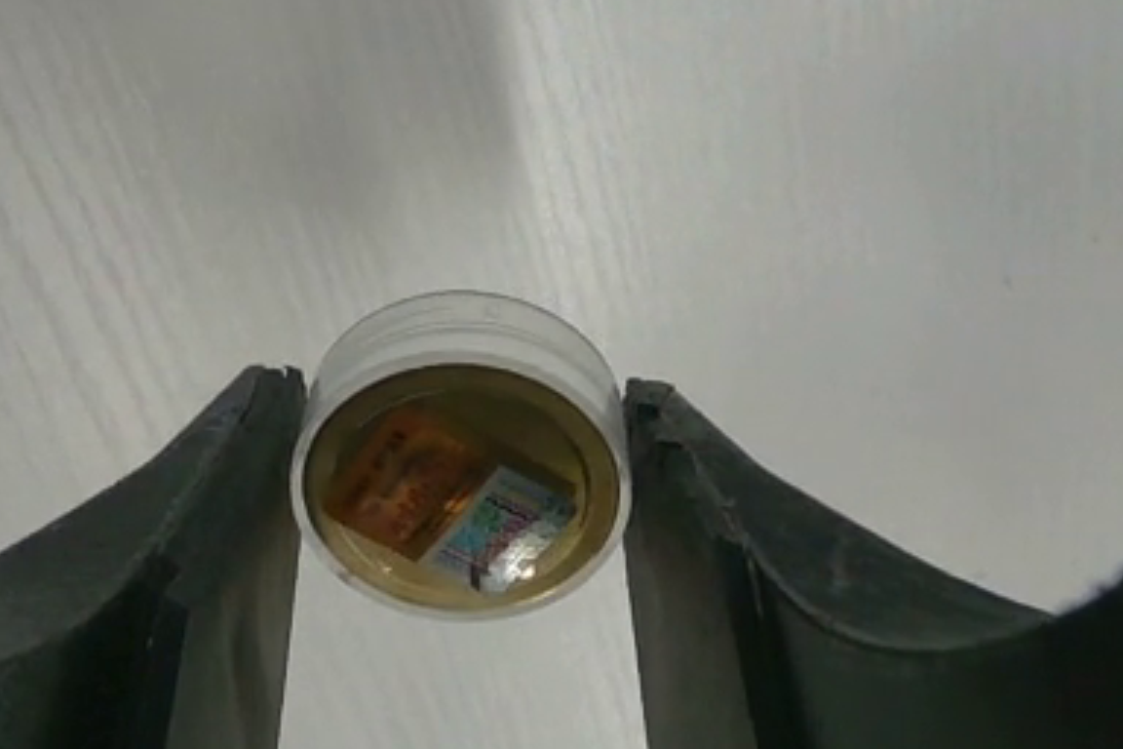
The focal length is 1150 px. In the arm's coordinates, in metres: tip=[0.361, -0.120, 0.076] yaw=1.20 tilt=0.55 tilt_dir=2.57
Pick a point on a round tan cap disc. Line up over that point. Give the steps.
Round tan cap disc: at (463, 492)
Where the gripper would land: (462, 398)
Gap right in the image ≈ -0.002 m
Gap up in the image ≈ -0.001 m
Image right, in the arm's axes = (cos(yaw), sin(yaw)) = (cos(1.20), sin(1.20)) = (0.362, 0.932)
Image up, in the arm's axes = (-sin(yaw), cos(yaw)) = (-0.932, 0.362)
Move = gap right × image right + gap up × image up = -0.002 × (0.362, 0.932) + (-0.001) × (-0.932, 0.362) = (0.000, -0.002) m
Target = tip + move = (0.361, -0.120) + (0.000, -0.002) = (0.361, -0.122) m
Distance to move = √(0.000² + (-0.002)²) = 0.002 m
Lined up before the move (within 0.02 m)? 0.002 < 0.02, so yes
